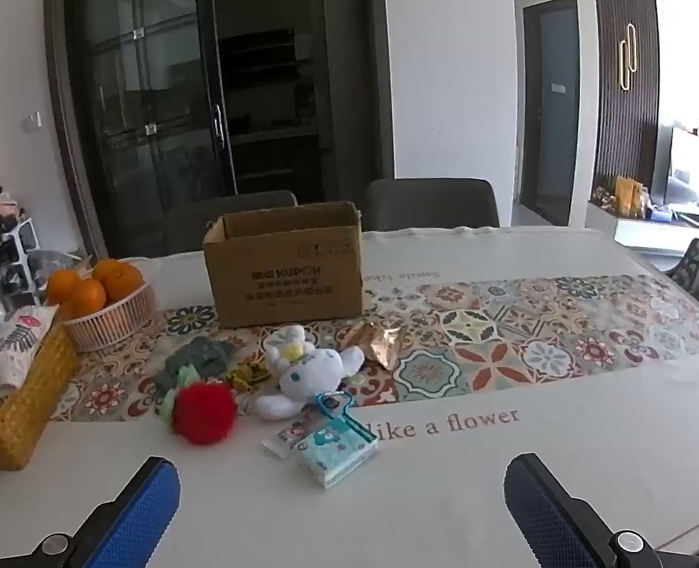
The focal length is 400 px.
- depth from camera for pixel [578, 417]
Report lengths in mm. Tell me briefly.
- Roughly 403 millimetres from the viewpoint.
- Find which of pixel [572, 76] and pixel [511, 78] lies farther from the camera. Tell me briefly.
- Pixel [572, 76] is farther.
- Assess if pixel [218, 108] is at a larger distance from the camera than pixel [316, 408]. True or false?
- True.
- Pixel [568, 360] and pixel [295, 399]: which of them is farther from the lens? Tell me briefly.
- That's pixel [568, 360].
